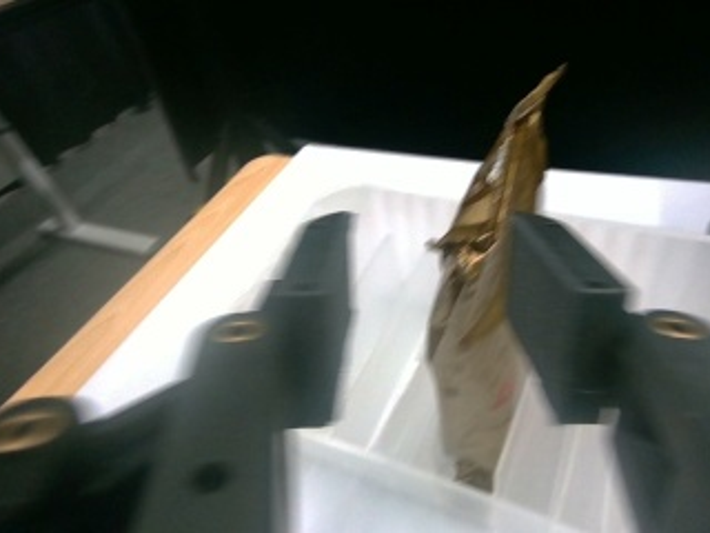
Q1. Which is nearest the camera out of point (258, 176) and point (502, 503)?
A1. point (502, 503)

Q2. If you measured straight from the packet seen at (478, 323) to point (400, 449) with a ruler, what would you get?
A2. about 13.8 cm

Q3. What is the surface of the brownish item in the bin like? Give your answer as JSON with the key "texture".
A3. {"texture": "crinkled"}

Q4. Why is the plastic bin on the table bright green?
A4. It's white, not green.

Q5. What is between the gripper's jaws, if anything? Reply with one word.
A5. Wrapper

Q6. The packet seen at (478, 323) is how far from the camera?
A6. about 16.1 cm

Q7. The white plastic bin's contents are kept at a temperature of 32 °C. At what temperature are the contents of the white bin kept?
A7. The contents of the white bin are kept at 32 °C.

